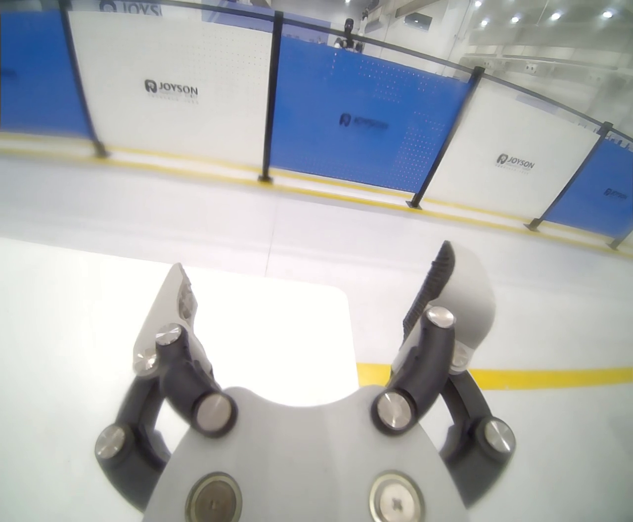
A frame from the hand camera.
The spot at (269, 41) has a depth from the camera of 5 feet.
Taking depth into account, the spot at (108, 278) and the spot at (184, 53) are 6 feet apart.
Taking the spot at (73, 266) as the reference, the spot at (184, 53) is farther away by 4 feet.
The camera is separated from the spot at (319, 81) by 6 feet.
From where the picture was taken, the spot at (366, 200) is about 7 feet away.
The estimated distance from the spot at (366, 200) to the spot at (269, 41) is 4 feet.
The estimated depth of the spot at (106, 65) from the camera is 5 feet.
